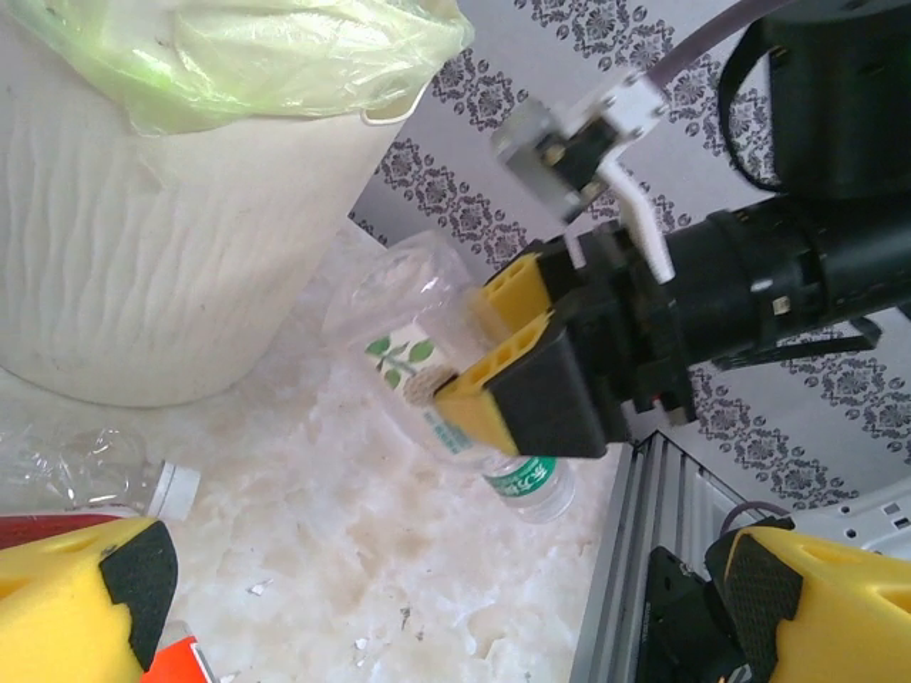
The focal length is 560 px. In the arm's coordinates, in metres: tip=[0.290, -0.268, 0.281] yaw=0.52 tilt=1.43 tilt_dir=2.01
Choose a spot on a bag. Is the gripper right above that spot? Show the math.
Bag: at (241, 59)
Spot straight below the gripper: below the image
Offset right in the image: about -0.096 m
Offset up in the image: about 0.186 m
Image right, in the arm's axes = (cos(yaw), sin(yaw)) = (cos(0.52), sin(0.52)) = (0.868, 0.497)
Image up, in the arm's axes = (-sin(yaw), cos(yaw)) = (-0.497, 0.868)
Move = offset right * image right + offset up * image up = -0.096 * (0.868, 0.497) + 0.186 * (-0.497, 0.868) = (-0.176, 0.114) m
New position = tip + move = (0.290, -0.268) + (-0.176, 0.114) = (0.114, -0.154) m
Length of the move = sqrt((-0.176)^2 + 0.114^2) = 0.210 m
Lined up (within 0.02 m)? 0.210 >= 0.02, so no
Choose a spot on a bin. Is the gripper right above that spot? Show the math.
Bin: at (155, 256)
Spot straight below the gripper: below the image
Offset right in the image: about -0.108 m
Offset up in the image: about 0.201 m
Image right, in the arm's axes = (cos(yaw), sin(yaw)) = (cos(0.52), sin(0.52)) = (0.868, 0.497)
Image up, in the arm's axes = (-sin(yaw), cos(yaw)) = (-0.497, 0.868)
Move = offset right * image right + offset up * image up = -0.108 * (0.868, 0.497) + 0.201 * (-0.497, 0.868) = (-0.194, 0.121) m
New position = tip + move = (0.290, -0.268) + (-0.194, 0.121) = (0.096, -0.147) m
Length of the move = sqrt((-0.194)^2 + 0.121^2) = 0.229 m
Lined up (within 0.02 m)? 0.229 >= 0.02, so no
